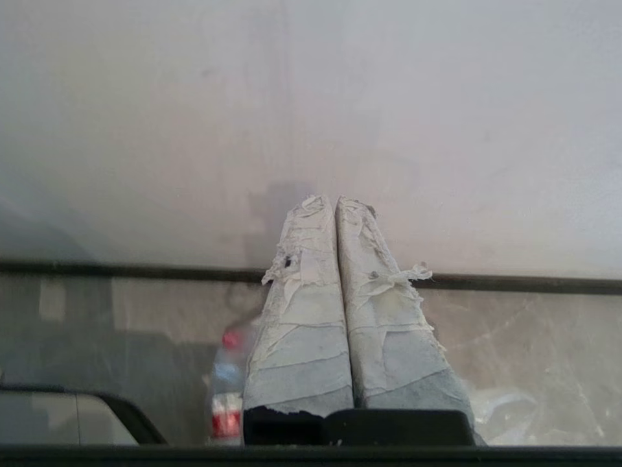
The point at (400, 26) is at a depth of 0.272 m.
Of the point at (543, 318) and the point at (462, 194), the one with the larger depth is the point at (543, 318).
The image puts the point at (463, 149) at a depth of 0.389 m.
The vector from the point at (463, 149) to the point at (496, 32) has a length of 0.127 m.
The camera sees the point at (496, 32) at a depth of 0.275 m.
